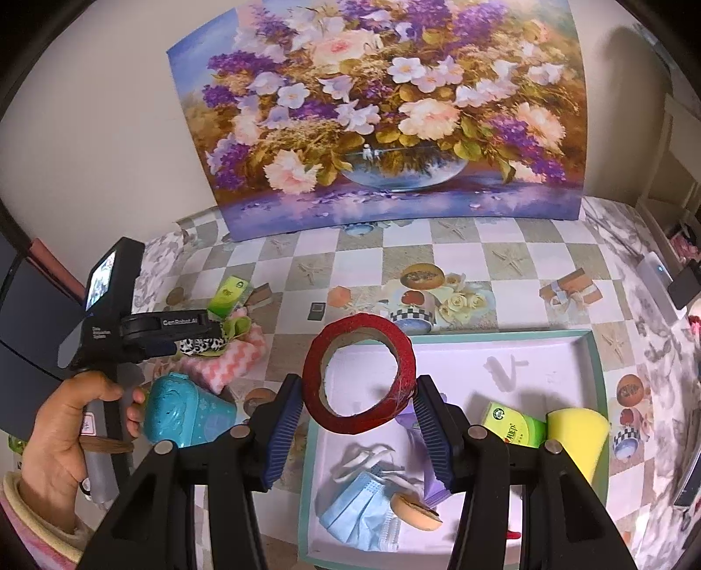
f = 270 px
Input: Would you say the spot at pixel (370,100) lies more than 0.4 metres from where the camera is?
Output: Nope
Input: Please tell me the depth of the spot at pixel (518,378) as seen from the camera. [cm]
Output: 23.0 centimetres
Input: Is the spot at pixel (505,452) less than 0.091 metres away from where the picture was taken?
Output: Yep
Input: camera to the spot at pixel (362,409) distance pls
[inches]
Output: 10.1 inches
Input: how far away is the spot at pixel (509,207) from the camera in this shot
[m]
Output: 0.322 metres
